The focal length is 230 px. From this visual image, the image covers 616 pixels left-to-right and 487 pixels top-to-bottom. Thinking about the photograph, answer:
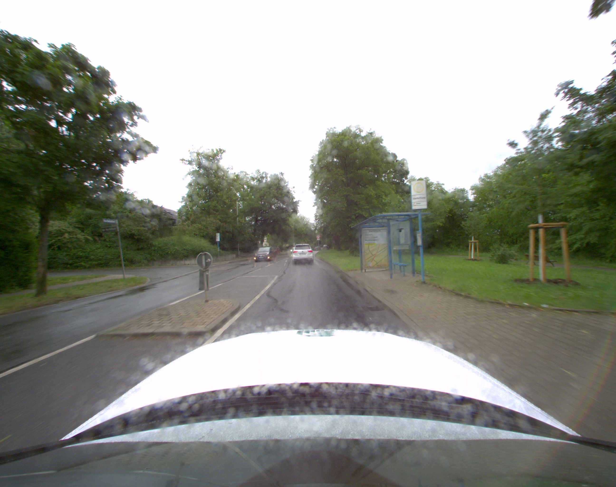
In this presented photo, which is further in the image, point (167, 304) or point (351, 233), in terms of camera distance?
point (351, 233)

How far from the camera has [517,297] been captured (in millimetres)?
4838

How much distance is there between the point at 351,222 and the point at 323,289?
55.7ft

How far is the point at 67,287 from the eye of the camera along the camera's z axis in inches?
356

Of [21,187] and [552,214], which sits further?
[552,214]

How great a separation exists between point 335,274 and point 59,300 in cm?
987

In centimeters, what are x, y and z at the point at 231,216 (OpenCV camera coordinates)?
(-1134, -351, 3240)

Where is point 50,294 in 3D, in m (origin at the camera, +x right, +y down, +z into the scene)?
(-8.33, 1.63, 7.32)

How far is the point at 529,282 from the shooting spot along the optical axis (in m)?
6.16

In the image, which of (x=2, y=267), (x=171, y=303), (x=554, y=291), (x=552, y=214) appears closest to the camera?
(x=554, y=291)

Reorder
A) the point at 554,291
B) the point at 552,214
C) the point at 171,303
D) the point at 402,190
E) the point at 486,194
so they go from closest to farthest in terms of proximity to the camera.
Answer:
the point at 554,291 → the point at 171,303 → the point at 552,214 → the point at 486,194 → the point at 402,190

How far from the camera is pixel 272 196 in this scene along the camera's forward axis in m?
41.2

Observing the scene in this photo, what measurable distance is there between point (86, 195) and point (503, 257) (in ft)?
78.6

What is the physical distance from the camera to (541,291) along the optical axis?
5.20 metres

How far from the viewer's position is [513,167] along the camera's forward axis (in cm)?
677

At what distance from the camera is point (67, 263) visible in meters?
17.4

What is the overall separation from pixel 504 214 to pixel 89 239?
127 ft

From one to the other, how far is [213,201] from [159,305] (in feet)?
105

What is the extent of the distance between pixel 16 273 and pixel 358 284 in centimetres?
1263

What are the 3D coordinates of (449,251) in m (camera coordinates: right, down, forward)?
(21.62, 1.42, 36.31)

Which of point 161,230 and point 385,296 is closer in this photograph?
point 385,296

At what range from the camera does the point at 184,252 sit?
21909 millimetres

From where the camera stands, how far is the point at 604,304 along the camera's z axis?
4.10 m
